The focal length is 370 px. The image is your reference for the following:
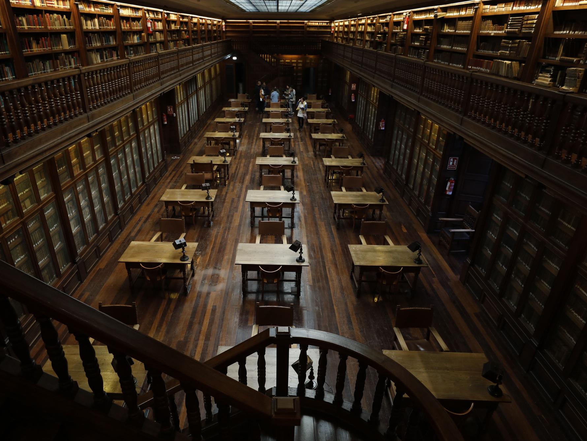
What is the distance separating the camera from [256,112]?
2024 cm

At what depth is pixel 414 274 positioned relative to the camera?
6.54 metres

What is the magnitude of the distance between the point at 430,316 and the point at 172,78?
9316 mm

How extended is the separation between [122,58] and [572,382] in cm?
1035

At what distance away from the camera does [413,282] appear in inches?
256

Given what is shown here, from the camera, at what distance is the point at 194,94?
1550 cm

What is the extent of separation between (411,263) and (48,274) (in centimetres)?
556

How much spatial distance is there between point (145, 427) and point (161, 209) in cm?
787

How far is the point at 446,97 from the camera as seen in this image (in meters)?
6.79

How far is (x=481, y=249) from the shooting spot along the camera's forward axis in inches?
252

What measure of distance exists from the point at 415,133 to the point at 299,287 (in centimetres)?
550

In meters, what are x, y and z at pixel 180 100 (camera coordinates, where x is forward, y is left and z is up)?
(13.12, 3.99, 4.24)

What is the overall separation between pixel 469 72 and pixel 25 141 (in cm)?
622

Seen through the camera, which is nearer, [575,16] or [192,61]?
[575,16]

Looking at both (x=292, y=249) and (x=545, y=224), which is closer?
(x=545, y=224)

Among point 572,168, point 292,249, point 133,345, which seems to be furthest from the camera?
point 292,249

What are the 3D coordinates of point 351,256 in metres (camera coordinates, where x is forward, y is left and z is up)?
(6.68, -1.03, -0.65)

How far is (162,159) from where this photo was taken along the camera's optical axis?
11282 millimetres

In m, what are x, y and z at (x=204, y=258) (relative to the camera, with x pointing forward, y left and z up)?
(7.17, 1.71, -0.74)

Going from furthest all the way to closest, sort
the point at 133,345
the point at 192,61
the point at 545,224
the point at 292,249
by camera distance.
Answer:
the point at 192,61 → the point at 292,249 → the point at 545,224 → the point at 133,345

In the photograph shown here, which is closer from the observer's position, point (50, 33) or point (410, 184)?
point (50, 33)

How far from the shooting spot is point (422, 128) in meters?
9.06

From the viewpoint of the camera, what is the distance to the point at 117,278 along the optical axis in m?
6.52
